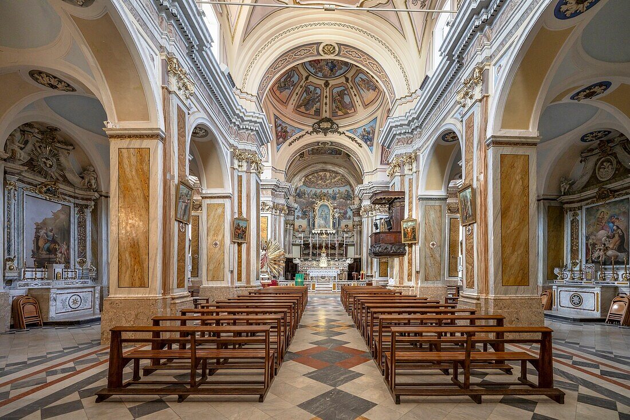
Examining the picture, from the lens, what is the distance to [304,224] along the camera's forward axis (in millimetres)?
33906

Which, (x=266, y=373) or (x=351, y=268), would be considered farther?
(x=351, y=268)

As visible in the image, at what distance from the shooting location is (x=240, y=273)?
42.1 ft

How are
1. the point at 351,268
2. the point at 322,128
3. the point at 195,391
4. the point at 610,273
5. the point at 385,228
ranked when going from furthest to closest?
the point at 351,268, the point at 322,128, the point at 385,228, the point at 610,273, the point at 195,391

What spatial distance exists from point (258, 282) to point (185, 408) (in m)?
11.0

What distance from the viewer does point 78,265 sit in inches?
436

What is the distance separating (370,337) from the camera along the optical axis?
18.6ft

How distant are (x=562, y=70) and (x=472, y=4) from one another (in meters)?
2.11

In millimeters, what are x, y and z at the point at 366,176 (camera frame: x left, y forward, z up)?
(-3320, 24422, 2189)

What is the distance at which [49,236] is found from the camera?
1023 cm

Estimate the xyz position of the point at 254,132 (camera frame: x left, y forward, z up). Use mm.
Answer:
(2294, 14180, 2908)

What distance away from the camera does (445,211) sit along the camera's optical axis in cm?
1258

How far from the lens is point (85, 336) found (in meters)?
7.19

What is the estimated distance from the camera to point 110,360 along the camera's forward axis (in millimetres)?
3779

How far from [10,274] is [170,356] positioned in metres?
7.17

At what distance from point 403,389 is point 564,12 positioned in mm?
5992

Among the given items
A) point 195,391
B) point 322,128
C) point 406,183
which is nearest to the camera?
point 195,391

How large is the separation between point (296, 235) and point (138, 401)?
96.7ft

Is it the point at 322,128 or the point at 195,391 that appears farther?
the point at 322,128

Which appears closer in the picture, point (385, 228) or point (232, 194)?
point (232, 194)

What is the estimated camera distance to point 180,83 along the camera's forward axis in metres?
7.87

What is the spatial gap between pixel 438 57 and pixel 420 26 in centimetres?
214

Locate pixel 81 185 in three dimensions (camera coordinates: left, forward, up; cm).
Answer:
(704, 1135, 72)
